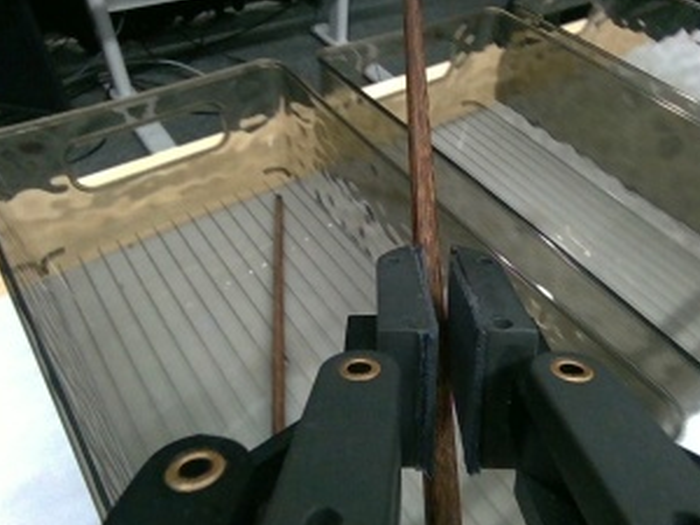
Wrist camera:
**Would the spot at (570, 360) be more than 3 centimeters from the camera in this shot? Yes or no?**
yes

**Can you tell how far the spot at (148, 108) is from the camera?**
26.3 centimeters

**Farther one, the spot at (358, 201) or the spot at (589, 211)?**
the spot at (589, 211)

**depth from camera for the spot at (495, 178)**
34.2 centimeters

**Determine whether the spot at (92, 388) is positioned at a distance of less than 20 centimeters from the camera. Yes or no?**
no

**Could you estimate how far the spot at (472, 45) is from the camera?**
36.2 centimeters

